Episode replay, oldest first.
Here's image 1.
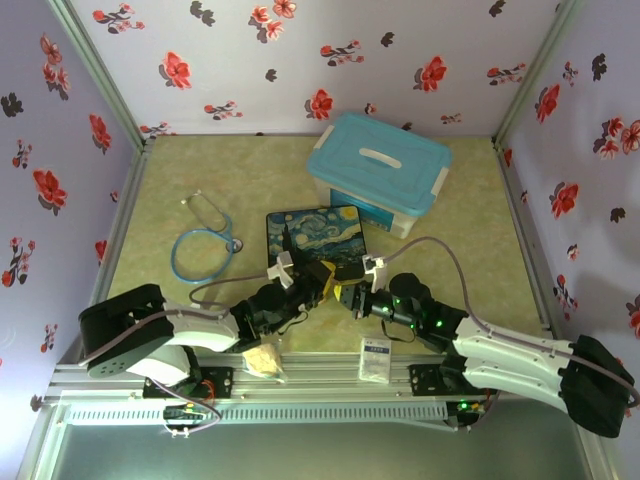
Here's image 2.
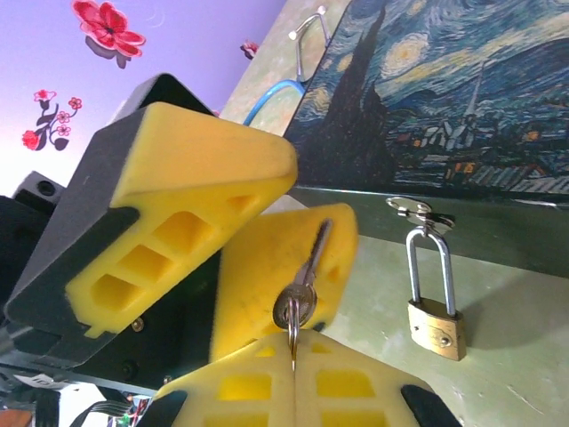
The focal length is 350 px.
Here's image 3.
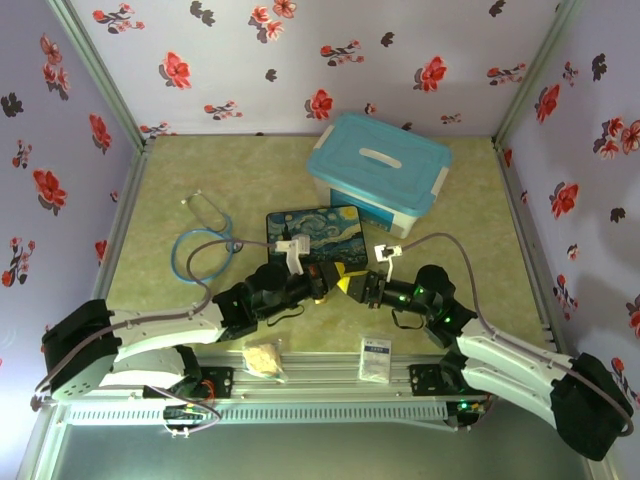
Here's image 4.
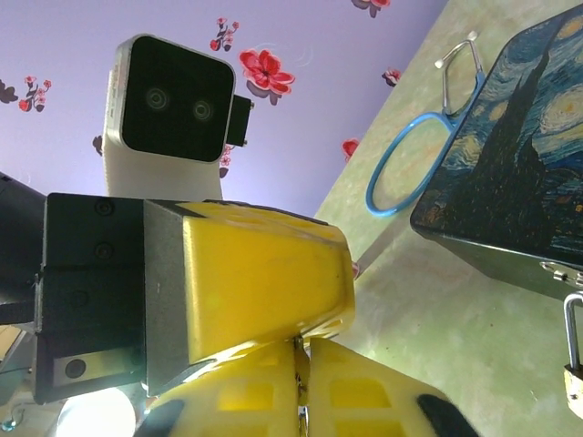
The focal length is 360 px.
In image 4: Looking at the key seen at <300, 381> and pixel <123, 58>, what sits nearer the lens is the key seen at <300, 381>.
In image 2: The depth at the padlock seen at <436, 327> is 18.3 centimeters.
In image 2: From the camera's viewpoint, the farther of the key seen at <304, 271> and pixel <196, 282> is pixel <196, 282>.
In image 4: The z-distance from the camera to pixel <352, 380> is 7.1 centimeters.
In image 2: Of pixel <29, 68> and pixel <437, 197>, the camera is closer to pixel <437, 197>.
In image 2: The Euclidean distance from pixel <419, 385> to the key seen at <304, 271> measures 4.3 centimeters.
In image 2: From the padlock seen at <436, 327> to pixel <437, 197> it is 8.0 centimeters.
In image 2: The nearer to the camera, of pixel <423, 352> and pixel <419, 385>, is pixel <419, 385>.
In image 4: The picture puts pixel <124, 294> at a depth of 12.2 centimeters.
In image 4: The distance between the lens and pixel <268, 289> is 7.7 centimeters.
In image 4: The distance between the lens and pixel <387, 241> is 44.0 centimeters.
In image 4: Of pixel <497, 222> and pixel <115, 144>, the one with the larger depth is pixel <497, 222>.
